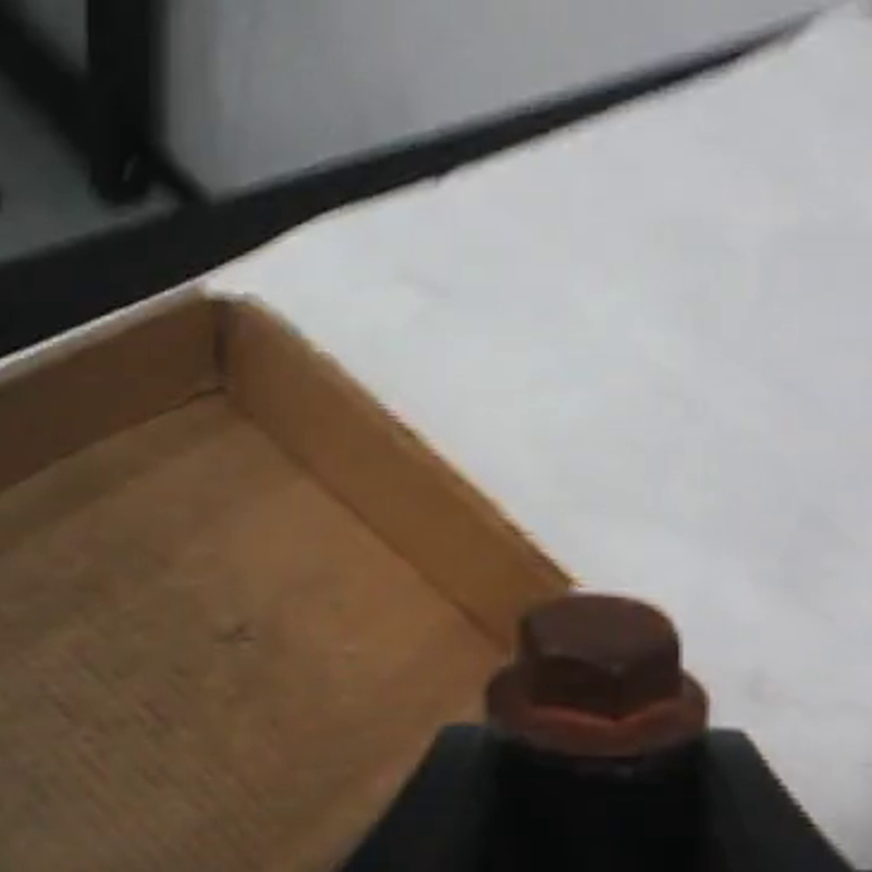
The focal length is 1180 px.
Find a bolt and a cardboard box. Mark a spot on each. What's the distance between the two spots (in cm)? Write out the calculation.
Bolt: pixel (598, 651), depth ≈ 10.4 cm
Cardboard box: pixel (151, 608), depth ≈ 33.3 cm
Difference across the image ≈ 12.2 cm
Depth difference = 33.3 - 10.4 = 22.9 cm
Total distance = sqrt(difference across the image^2 + depth difference^2) = sqrt(12.2^2 + 22.9^2) = 25.9 cm
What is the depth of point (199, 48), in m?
1.340
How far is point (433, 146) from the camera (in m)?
0.524
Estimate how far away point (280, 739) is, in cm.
31.7
